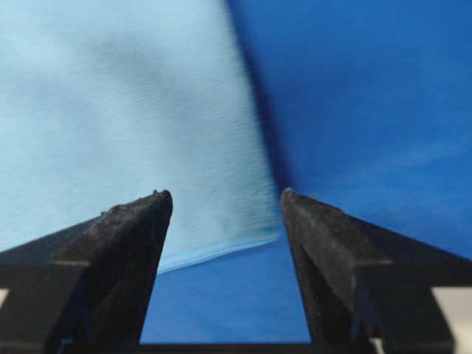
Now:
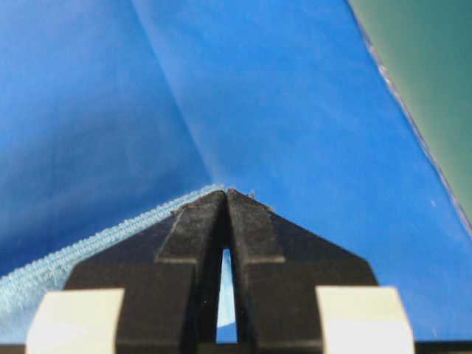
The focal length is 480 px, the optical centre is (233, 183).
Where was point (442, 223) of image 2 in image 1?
out of view
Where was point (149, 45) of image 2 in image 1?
out of view
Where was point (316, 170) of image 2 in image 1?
out of view
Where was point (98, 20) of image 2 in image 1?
out of view
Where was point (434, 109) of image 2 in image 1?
out of view
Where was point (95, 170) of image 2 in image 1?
[425, 117]
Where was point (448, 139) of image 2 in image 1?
out of view
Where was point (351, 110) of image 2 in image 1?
out of view
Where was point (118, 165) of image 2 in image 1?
[458, 114]
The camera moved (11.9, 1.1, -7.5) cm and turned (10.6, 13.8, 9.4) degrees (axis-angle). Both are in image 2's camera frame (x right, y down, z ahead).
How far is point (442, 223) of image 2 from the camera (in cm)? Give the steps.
In image 1: out of view, so can't triangulate
Depth by eye ≈ 33.6 cm
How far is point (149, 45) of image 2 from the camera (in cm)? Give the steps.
In image 1: out of view, so can't triangulate
Depth by eye ≈ 33.7 cm
